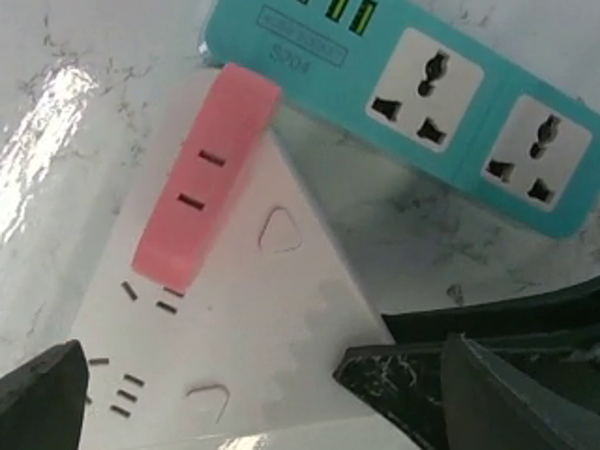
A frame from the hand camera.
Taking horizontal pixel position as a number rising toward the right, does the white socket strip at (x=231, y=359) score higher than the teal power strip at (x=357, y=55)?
no

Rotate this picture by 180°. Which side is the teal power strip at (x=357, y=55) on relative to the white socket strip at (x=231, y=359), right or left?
left

